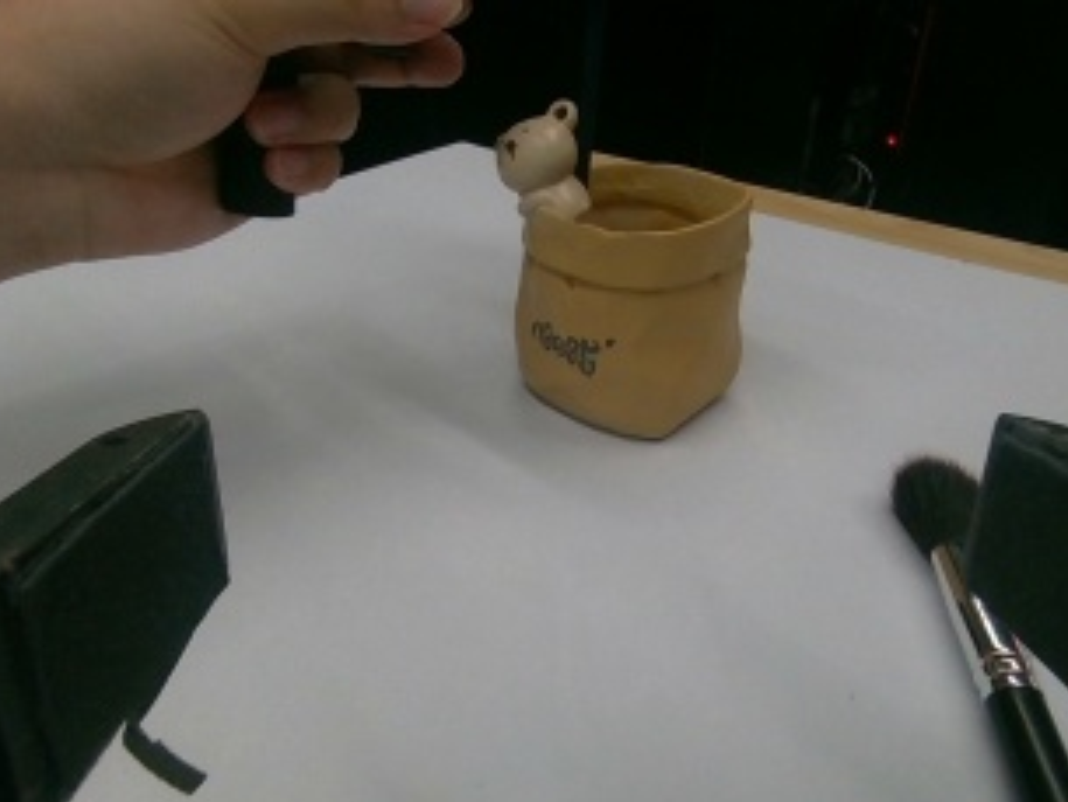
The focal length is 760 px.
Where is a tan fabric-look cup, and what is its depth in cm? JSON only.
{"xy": [632, 271], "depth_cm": 23.4}
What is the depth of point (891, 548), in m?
0.22
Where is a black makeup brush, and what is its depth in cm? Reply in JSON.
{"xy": [936, 488], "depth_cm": 21.3}
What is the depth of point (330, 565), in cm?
22.7
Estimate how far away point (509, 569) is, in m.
0.22
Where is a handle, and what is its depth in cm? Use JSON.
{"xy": [1055, 796], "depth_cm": 14.6}
